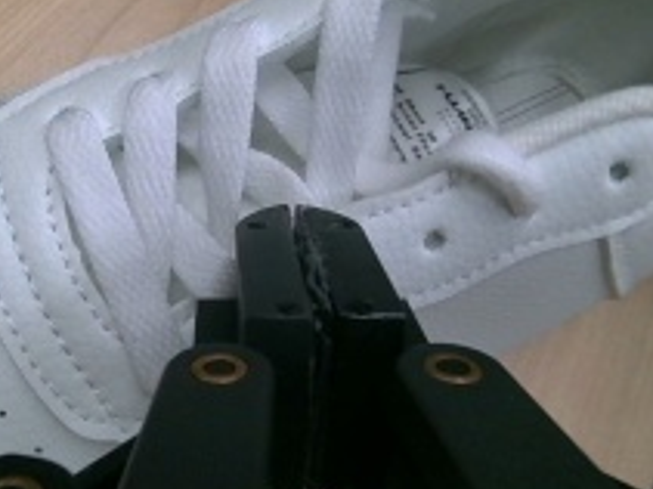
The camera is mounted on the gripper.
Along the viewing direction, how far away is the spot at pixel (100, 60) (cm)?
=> 17.0 cm
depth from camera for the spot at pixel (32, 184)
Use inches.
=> 4.5 in
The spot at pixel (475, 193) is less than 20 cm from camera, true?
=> yes
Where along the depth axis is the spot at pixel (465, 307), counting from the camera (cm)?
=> 12.9 cm
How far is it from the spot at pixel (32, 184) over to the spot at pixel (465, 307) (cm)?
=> 8.3 cm
